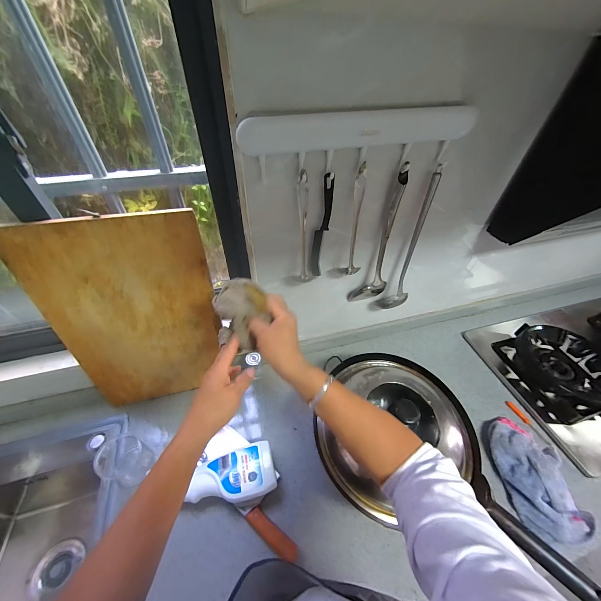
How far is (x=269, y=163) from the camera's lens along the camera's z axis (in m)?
0.411

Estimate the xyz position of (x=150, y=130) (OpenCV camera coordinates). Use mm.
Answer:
(-255, -289, 444)

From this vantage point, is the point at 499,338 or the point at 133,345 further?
the point at 499,338

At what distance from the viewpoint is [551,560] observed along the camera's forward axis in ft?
1.326

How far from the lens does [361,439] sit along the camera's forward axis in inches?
13.13

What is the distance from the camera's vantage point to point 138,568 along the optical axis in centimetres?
26.8

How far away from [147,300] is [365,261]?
493 mm

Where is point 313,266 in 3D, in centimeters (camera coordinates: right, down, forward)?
(2.8, -7.4, 57.0)

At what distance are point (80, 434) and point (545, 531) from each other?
106.9 centimetres

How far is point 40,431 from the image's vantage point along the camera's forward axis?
2.122 feet

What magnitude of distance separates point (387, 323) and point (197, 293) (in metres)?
0.582

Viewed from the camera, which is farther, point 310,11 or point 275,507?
point 275,507

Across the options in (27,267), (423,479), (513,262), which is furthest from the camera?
(513,262)

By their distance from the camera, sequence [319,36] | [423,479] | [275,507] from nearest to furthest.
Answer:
[423,479]
[319,36]
[275,507]

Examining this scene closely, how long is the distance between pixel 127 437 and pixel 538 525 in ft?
2.996

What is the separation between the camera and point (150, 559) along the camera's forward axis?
28.2cm

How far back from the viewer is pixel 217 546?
513mm

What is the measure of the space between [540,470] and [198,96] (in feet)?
3.120

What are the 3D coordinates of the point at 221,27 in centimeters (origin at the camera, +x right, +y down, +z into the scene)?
(-9.1, -31.4, 30.0)

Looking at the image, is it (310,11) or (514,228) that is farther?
(514,228)

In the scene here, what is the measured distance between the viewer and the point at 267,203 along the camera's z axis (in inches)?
18.20

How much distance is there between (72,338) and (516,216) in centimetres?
98.8

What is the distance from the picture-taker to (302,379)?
0.366 meters
